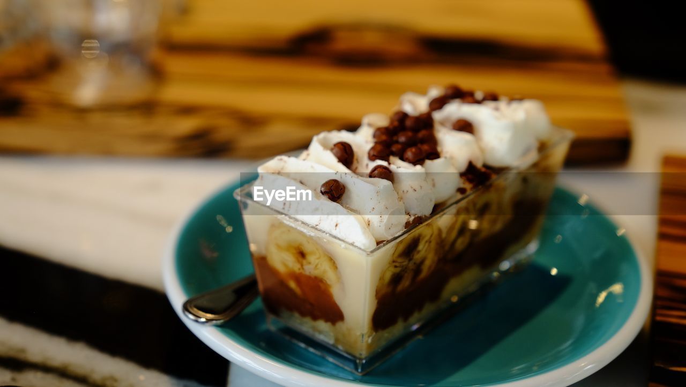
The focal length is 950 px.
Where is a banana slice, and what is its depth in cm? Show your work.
Location: (411, 259)
Endpoints: (377, 298), (439, 228)
Apparent size = sqrt((439 - 377)^2 + (298 - 228)^2) = 94 px
Actual size: about 3.0 cm
Distance = focal length * actual size / apparent size = 950 * 3.0 / 94 = 30.3 cm
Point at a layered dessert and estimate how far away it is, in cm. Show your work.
Location: (401, 214)
Endpoints: (261, 291), (560, 129)
Apparent size = sqrt((560 - 261)^2 + (291 - 129)^2) = 340 px
Actual size: about 11.1 cm
Distance = focal length * actual size / apparent size = 950 * 11.1 / 340 = 31.0 cm
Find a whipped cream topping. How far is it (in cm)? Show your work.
Location: (409, 181)
Endpoints: (269, 206), (547, 117)
Apparent size = sqrt((547 - 269)^2 + (206 - 117)^2) = 292 px
Actual size: about 9.5 cm
Distance = focal length * actual size / apparent size = 950 * 9.5 / 292 = 30.9 cm
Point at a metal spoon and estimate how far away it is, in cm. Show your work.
Location: (222, 302)
Endpoints: (186, 316), (256, 288)
Apparent size = sqrt((256 - 186)^2 + (316 - 288)^2) = 75 px
Actual size: about 2.5 cm
Distance = focal length * actual size / apparent size = 950 * 2.5 / 75 = 31.7 cm
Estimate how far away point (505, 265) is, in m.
0.366
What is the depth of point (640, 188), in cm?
43.3
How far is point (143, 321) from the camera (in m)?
0.326
